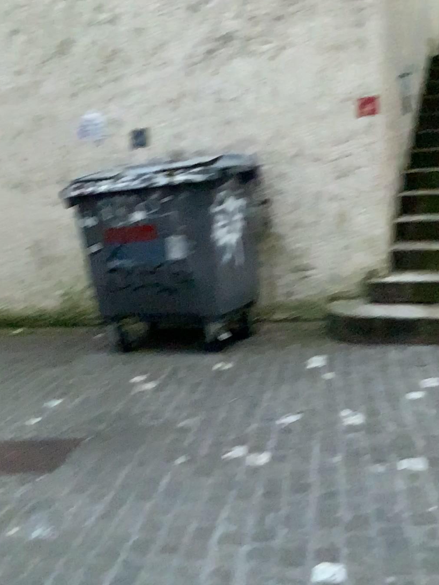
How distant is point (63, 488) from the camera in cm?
297

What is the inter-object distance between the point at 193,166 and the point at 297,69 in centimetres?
104

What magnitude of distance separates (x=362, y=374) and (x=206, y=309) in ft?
3.92

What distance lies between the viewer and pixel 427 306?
14.5ft

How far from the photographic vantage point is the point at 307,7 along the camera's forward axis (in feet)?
15.6

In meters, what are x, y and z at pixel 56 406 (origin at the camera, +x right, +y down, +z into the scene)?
(-0.92, 0.65, 3.93)

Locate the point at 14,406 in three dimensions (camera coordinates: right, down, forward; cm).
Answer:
(-118, 66, 401)

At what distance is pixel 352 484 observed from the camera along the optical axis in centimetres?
272

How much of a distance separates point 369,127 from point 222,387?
2102mm

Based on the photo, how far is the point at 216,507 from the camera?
267cm

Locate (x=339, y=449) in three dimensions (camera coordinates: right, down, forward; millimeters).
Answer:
(520, 679, 3019)

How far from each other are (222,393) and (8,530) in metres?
1.46

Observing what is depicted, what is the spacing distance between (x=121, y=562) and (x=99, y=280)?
2.83 metres

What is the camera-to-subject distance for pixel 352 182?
4789mm

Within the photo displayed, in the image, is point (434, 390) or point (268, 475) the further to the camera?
point (434, 390)

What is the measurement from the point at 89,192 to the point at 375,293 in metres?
2.11

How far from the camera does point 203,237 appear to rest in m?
4.47

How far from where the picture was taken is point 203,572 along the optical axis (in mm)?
2297

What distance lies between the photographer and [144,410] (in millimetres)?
3734
